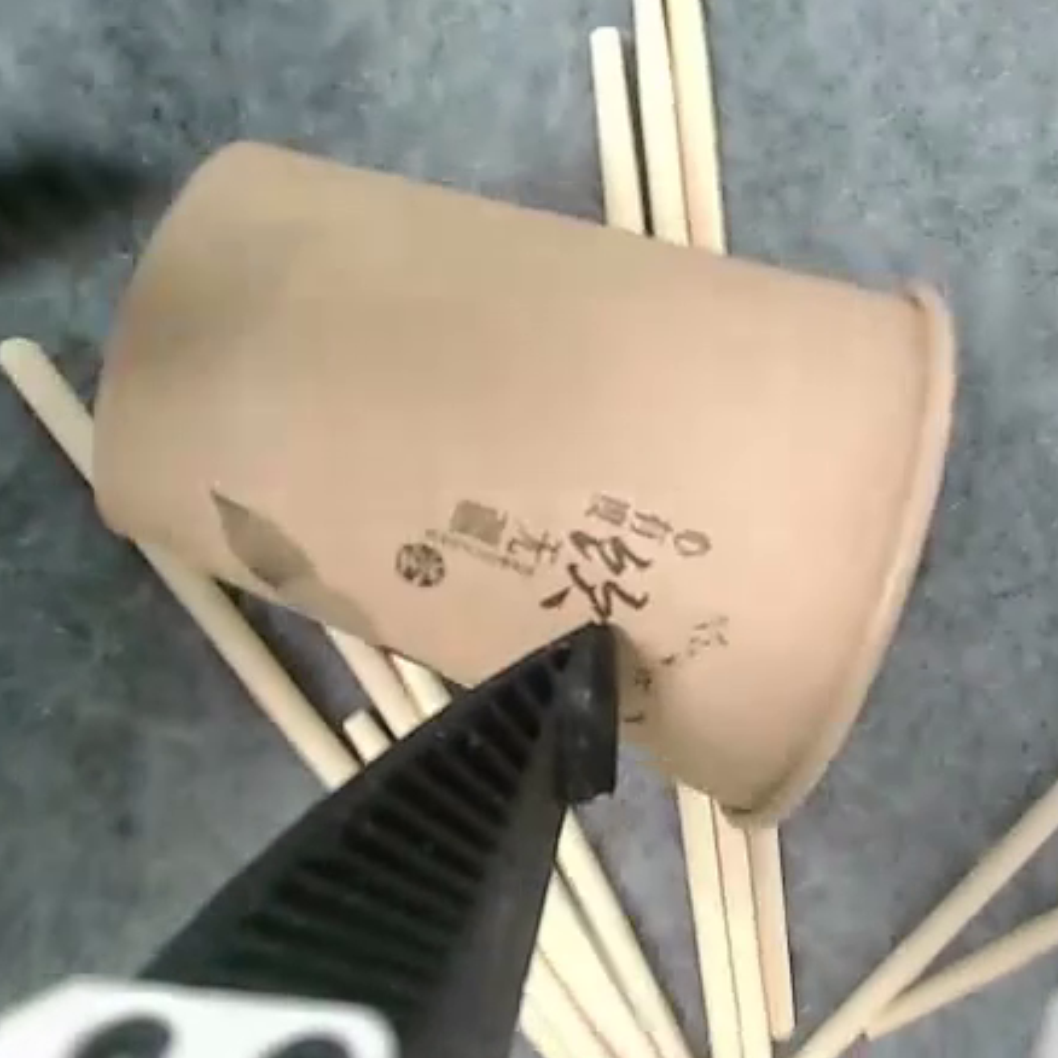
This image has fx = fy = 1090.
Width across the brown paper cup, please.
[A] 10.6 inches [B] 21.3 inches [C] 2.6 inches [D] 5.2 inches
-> C
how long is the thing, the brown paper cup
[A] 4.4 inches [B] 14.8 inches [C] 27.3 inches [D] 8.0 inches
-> A
